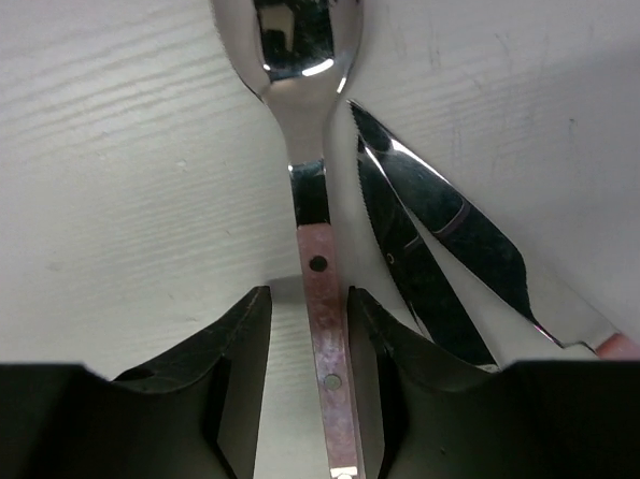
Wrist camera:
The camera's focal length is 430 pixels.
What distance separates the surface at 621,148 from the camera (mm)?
About 131 millimeters.

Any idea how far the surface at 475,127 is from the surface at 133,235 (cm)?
About 12.0 centimeters.

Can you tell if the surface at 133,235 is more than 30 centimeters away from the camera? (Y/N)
N.

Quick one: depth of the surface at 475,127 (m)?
About 0.131 meters.

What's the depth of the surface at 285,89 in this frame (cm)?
About 12.1 centimeters.

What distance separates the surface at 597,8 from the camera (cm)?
About 12.1 centimeters.

